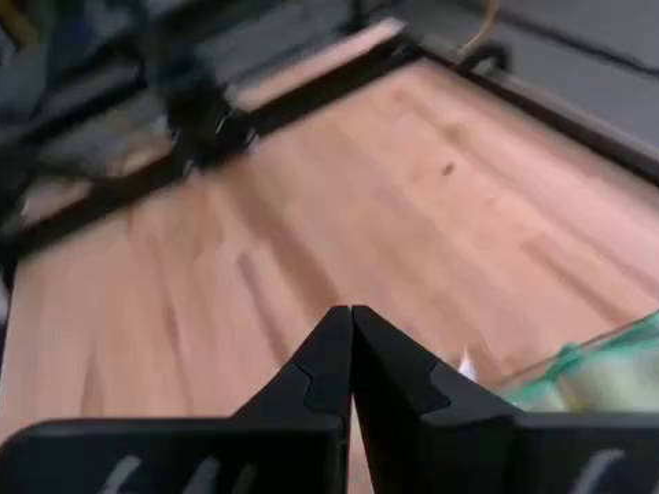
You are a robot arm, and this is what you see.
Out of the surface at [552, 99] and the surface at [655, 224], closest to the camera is the surface at [655, 224].
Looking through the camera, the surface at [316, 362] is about 2.9 inches away.
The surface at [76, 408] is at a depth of 17.9 inches.
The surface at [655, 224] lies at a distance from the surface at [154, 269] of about 21.8 inches.
